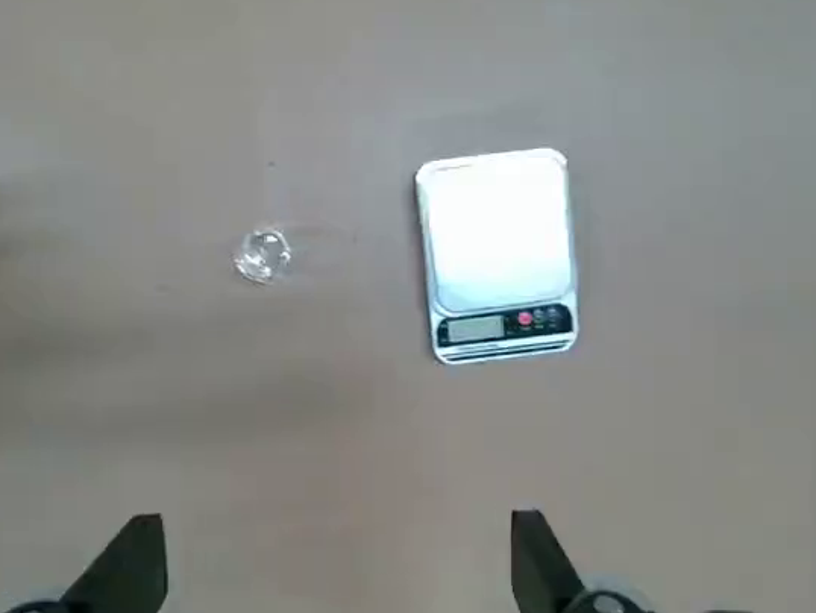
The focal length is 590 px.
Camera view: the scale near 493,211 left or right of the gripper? Right.
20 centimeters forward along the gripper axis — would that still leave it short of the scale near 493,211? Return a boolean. True
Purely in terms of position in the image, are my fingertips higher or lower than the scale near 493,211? Lower.
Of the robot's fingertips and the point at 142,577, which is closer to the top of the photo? The robot's fingertips.
